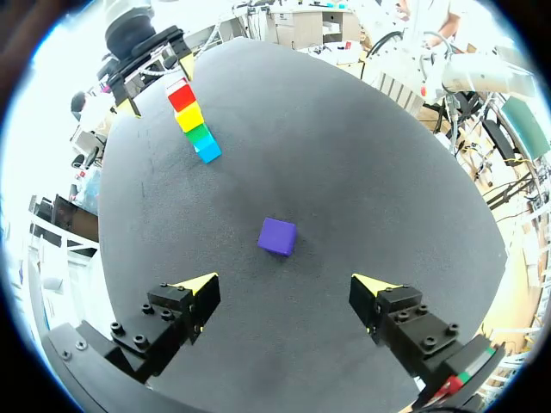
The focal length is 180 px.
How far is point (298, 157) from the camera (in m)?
0.24
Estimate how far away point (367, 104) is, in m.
0.27
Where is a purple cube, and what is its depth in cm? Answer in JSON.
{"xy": [277, 237], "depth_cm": 17.3}
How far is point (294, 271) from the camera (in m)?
0.19
